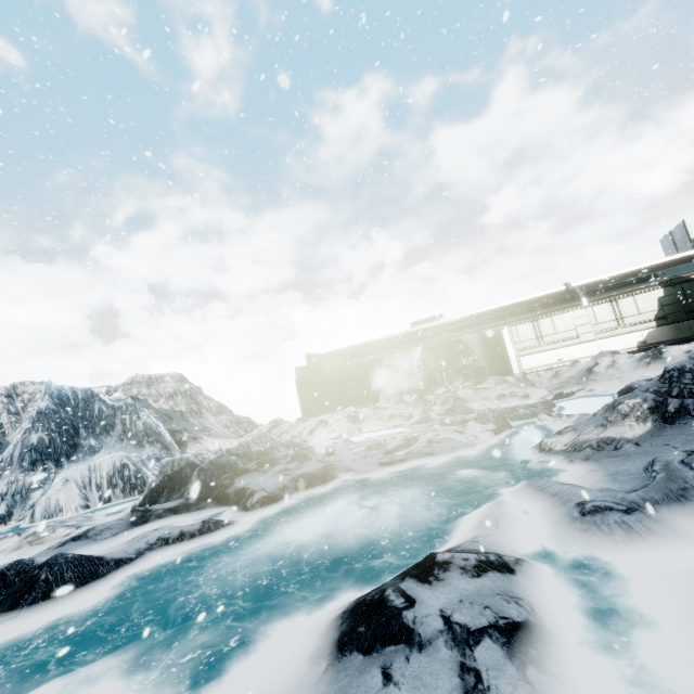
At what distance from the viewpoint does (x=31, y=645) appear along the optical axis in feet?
11.3

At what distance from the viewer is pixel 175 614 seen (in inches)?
143

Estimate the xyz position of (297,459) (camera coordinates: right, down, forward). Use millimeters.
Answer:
(-1146, 2608, 8062)

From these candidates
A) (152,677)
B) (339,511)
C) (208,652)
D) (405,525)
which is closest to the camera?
(152,677)

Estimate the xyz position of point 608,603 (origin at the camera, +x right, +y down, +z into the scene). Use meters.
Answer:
(1.82, 1.78, 2.41)

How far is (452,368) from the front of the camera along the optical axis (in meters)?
28.6

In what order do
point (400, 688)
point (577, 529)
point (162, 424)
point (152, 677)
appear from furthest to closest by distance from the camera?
point (162, 424) > point (577, 529) > point (152, 677) > point (400, 688)

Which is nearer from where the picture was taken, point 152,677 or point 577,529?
point 152,677

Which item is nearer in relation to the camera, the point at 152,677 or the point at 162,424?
the point at 152,677

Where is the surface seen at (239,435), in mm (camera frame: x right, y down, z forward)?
(-6467, 5297, 20797)

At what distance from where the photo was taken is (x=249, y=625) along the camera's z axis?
305 cm

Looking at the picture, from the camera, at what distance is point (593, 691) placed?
179cm

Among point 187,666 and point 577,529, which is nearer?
point 187,666

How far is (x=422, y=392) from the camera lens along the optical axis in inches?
802

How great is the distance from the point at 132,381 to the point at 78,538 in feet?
57.8

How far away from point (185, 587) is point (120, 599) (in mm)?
691

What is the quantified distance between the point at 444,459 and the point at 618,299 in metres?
16.1

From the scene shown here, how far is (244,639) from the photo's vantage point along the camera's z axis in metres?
2.81

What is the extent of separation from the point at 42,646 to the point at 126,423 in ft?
48.5

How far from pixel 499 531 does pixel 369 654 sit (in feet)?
6.30

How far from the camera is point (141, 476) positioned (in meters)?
11.0

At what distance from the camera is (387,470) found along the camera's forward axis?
7035 mm

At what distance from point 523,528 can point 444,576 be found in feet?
5.01
